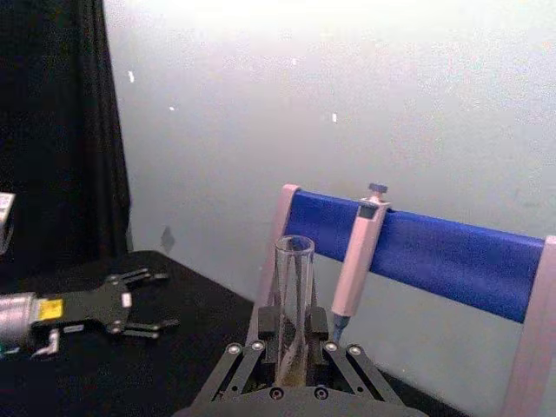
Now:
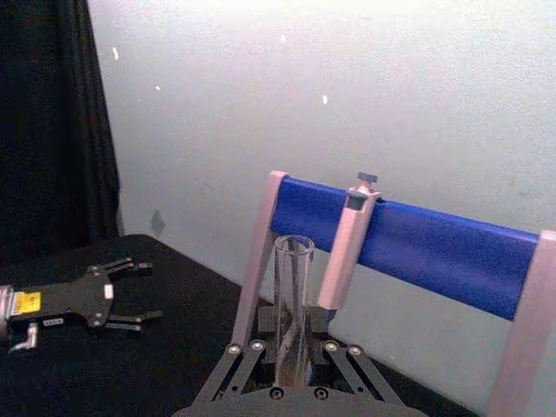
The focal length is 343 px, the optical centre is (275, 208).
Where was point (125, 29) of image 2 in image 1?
[141, 53]
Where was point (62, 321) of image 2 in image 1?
[82, 327]
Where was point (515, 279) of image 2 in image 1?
[524, 282]
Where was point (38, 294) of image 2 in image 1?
[60, 301]
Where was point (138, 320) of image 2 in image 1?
[155, 328]
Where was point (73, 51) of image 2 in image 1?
[90, 74]
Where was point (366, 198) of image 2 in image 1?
[377, 207]
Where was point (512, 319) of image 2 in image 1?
[522, 321]
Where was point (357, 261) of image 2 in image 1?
[369, 269]
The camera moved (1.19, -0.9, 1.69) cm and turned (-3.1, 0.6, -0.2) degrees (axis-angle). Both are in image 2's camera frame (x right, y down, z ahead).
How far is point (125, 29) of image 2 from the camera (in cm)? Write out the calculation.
Match in image 1: (141, 53)
Lens distortion: small
With the camera's turn undone = (141, 53) rotated by (3.1, -0.6, 0.2) degrees = (134, 29)
Shift in x = 134 − 125 = 9 px, too small to triangulate
Estimated depth ≈ 77.6 cm
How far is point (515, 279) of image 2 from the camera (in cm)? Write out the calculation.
Match in image 1: (524, 282)
Lens distortion: small
With the camera's turn undone = (524, 282) rotated by (3.1, -0.6, 0.2) degrees = (516, 263)
Shift in y = 263 − 279 = -16 px
Pixels from centre = 263 − 208 = 55 px
Depth = (focal length × move down − pixels from centre × move ahead) ÷ shift = (343 × (-0.9) − 55 × 1.69) ÷ (-16) = (-308.7 − 92.95) ÷ (-16) = -401.65 ÷ (-16) = 25.1 cm
